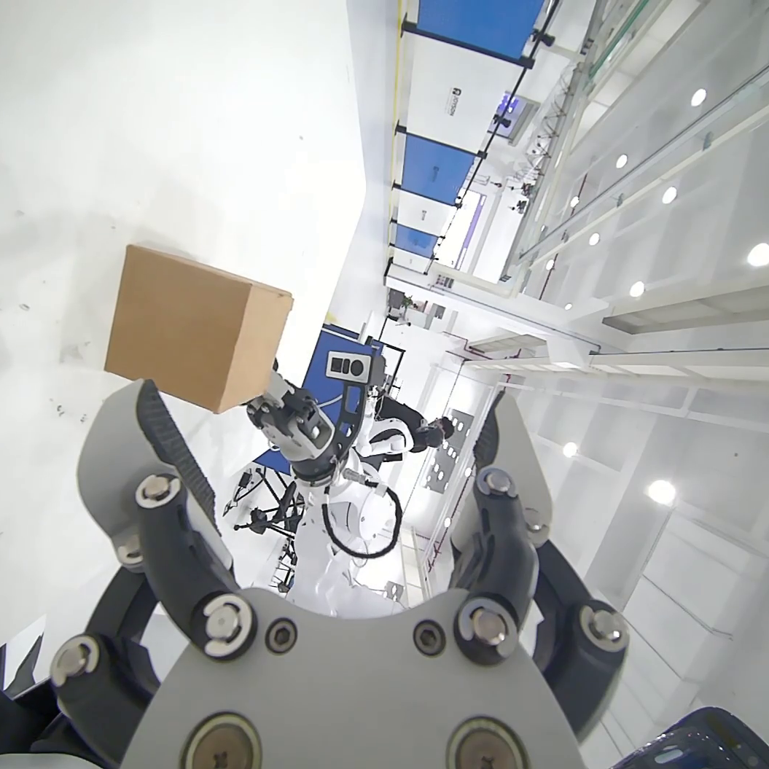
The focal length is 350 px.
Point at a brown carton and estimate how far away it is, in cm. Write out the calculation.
Pixel: (199, 329)
Endpoints: (171, 394), (213, 268)
Size in the image = √((213 - 171)² + (394 - 268)²) = 133 px
True size ≈ 8.0 cm
Depth = focal length × true size / size in the image = 350 × 8.0 / 133 = 21.1 cm
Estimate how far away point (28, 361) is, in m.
0.167
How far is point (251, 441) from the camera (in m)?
0.597
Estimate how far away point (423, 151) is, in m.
4.000
